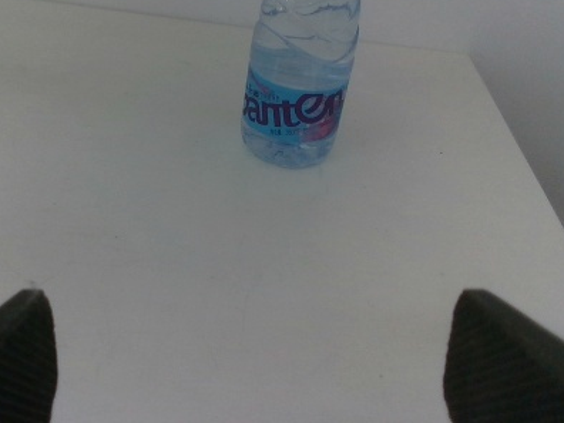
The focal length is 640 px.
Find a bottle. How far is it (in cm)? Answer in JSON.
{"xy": [305, 33], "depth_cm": 38.4}
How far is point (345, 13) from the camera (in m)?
0.38
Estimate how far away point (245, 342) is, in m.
0.30
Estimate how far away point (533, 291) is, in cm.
35.6
